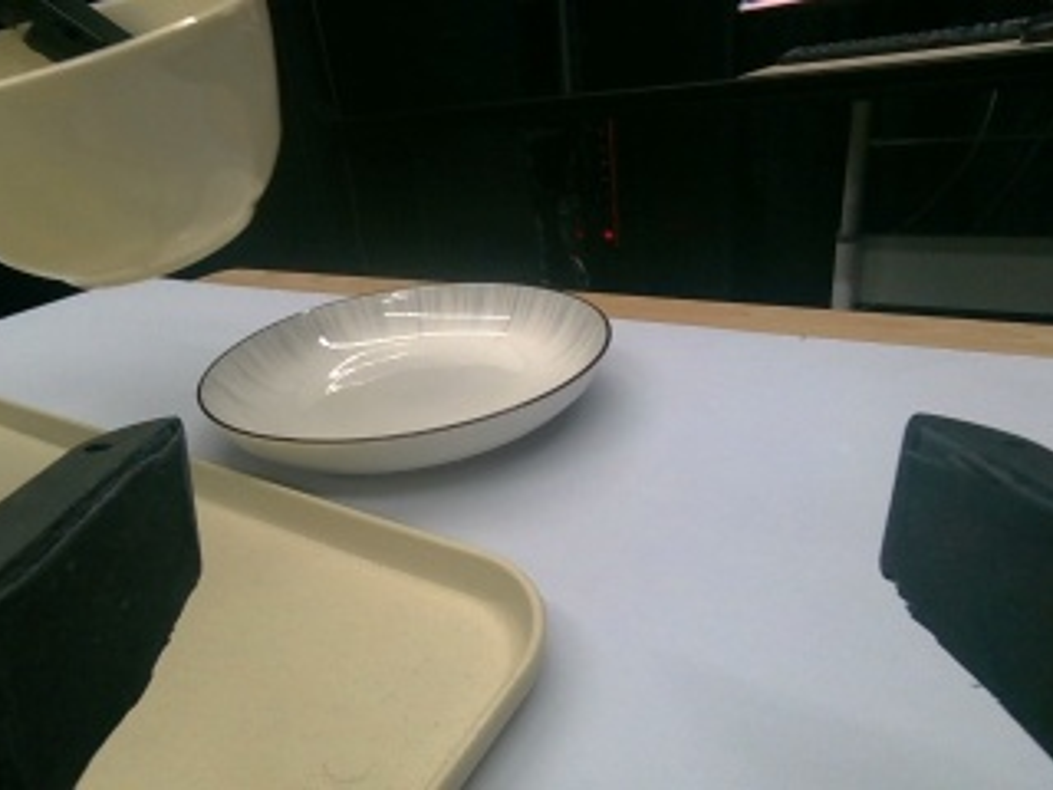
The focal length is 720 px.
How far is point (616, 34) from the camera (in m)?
1.631
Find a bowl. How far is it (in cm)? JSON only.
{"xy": [77, 136], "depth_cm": 18.0}
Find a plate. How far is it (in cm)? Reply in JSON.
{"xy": [412, 376], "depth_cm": 35.4}
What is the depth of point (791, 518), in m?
0.226
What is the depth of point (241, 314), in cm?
51.1
